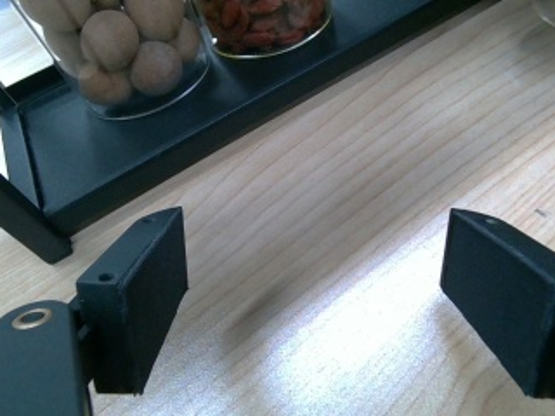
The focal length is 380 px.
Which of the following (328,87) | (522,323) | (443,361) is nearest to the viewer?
(522,323)

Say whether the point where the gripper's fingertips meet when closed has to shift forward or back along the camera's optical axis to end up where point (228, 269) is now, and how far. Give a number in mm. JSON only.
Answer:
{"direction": "forward", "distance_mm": 30}

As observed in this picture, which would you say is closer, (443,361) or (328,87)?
(443,361)

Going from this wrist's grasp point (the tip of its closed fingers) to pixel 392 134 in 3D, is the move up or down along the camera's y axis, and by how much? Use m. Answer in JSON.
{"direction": "up", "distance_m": 0.040}

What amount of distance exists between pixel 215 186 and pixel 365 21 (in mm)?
115

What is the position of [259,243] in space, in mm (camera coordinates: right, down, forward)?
(-7, 14, 148)

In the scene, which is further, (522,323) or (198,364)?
(198,364)

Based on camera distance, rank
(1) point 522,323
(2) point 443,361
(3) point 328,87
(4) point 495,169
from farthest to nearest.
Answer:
(3) point 328,87, (4) point 495,169, (2) point 443,361, (1) point 522,323

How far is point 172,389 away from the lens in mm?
123

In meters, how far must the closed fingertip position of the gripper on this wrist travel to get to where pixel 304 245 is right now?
0.031

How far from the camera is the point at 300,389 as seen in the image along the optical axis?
0.379 ft

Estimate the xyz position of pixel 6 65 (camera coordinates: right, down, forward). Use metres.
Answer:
(-0.205, -0.108, 0.283)

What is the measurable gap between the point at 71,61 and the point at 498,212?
0.618 feet

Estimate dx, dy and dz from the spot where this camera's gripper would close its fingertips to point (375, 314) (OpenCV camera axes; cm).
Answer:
(2.2, 2.8, 1.0)

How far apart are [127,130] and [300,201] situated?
9.4 centimetres

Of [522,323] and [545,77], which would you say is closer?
[522,323]

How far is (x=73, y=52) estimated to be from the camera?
0.166m

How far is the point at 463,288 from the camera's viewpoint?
0.090 meters

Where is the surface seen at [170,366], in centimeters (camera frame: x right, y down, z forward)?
(-3.6, 5.4, 12.7)

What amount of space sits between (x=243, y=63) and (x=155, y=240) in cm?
14.0

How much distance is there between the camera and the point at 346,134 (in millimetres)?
171

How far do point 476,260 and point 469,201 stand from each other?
0.206ft

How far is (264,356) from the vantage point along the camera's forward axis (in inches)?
4.85

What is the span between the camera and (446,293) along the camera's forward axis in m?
0.121

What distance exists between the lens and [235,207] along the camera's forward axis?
160mm

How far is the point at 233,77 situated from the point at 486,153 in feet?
0.405

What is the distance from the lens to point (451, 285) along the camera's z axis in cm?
10.5
